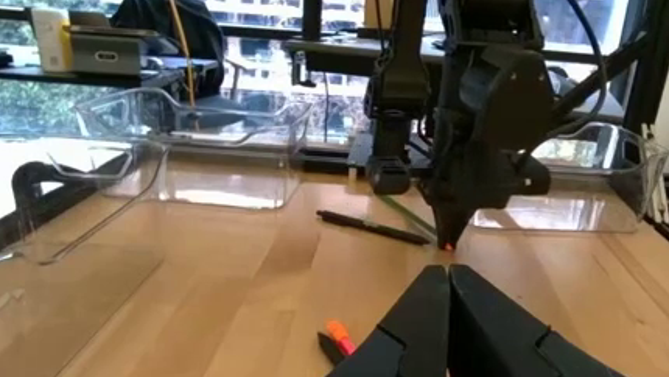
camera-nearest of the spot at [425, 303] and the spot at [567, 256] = the spot at [425, 303]
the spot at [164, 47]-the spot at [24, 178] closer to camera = the spot at [24, 178]
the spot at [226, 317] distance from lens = 41.5 centimeters
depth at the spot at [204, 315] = 41.8 centimeters
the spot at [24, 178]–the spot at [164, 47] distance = 175.6 centimeters
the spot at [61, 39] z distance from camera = 204.0 centimeters
